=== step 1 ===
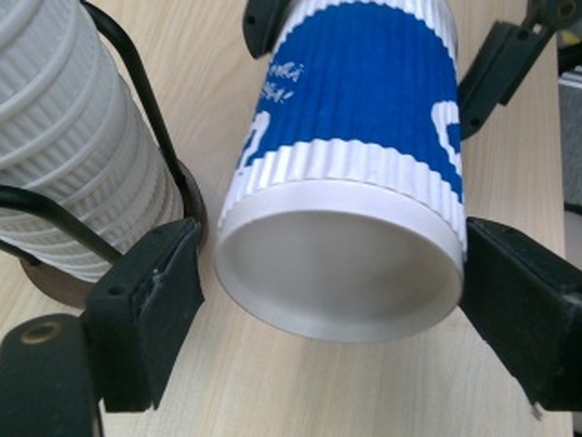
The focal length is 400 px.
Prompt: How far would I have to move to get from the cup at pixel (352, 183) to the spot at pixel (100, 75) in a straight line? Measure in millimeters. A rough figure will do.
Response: roughly 102 millimeters

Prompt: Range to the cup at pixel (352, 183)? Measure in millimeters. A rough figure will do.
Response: It's 68 millimeters away.

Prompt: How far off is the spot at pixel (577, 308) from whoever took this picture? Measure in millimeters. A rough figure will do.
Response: Estimated at 63 millimeters.

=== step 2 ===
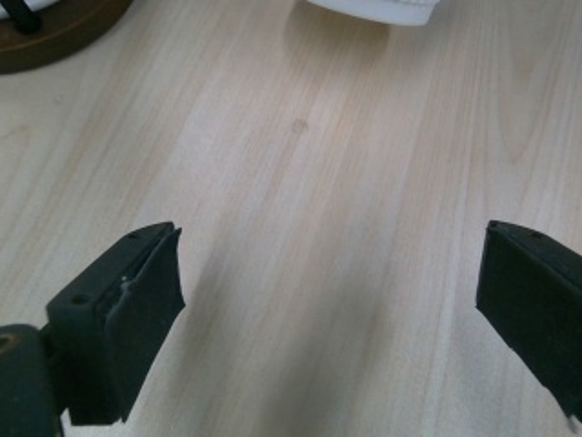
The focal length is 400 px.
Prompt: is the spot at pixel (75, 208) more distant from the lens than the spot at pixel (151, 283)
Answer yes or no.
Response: Yes

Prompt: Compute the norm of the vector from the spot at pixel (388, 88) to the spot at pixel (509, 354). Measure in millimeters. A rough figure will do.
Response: 103 millimeters

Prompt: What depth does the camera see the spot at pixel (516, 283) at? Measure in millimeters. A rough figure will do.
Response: 81 millimeters, roughly.

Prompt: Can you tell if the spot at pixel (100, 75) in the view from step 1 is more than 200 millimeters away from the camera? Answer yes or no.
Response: No

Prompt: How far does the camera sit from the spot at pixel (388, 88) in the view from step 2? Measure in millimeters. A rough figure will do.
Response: Roughly 154 millimeters from the viewpoint.

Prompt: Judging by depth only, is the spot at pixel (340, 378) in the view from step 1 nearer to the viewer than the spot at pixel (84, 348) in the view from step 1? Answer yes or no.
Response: No

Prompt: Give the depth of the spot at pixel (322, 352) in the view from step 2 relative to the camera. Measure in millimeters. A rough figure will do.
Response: 119 millimeters from the camera.

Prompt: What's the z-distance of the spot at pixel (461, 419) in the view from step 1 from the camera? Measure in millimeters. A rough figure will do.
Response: Roughly 211 millimeters from the viewpoint.

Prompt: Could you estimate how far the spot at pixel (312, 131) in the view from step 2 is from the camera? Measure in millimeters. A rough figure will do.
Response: 144 millimeters or so.

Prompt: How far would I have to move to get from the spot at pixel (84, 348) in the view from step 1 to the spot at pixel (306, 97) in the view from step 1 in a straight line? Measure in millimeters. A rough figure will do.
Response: Roughly 61 millimeters.

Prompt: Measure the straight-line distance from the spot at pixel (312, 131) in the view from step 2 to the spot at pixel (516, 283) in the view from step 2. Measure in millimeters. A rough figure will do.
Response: Estimated: 86 millimeters.

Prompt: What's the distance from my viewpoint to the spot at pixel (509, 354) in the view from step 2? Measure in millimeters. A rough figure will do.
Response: I'd say 124 millimeters.

